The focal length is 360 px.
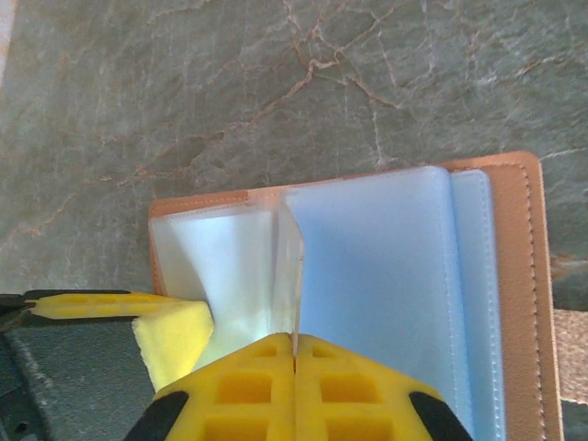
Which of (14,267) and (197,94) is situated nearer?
(197,94)

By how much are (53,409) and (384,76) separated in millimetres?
153

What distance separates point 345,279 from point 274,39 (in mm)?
114

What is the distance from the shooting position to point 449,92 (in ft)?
0.371

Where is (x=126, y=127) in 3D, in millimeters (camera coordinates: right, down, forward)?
(-110, -58, 229)

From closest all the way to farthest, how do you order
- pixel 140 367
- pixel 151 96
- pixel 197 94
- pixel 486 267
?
1. pixel 486 267
2. pixel 140 367
3. pixel 197 94
4. pixel 151 96

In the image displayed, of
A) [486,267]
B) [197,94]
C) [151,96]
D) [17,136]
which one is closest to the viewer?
[486,267]

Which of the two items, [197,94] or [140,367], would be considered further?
[197,94]

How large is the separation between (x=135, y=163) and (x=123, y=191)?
0.065ft

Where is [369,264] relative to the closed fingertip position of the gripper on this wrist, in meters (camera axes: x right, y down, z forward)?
(0.022, -0.021, 0.017)

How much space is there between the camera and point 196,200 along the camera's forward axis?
0.179 metres

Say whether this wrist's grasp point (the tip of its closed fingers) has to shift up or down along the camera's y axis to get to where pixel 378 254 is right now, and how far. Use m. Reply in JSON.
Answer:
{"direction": "up", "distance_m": 0.024}

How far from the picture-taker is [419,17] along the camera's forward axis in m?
0.122

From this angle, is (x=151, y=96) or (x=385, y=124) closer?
(x=385, y=124)

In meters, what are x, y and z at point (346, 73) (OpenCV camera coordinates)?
(0.019, -0.055, 0.137)

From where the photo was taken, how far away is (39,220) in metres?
0.296

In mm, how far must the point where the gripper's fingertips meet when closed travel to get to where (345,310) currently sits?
26

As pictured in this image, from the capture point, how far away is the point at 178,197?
0.189 metres

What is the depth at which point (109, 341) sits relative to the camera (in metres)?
0.117

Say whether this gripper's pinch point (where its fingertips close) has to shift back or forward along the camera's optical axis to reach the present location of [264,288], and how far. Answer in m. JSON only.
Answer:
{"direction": "forward", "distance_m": 0.049}

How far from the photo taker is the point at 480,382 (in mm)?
93

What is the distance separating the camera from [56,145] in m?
0.294

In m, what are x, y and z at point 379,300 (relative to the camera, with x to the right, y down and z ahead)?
(0.025, 0.025, 0.108)

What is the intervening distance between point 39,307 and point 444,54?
0.164m

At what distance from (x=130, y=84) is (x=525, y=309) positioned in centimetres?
24.5

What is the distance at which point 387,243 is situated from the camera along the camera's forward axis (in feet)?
0.351
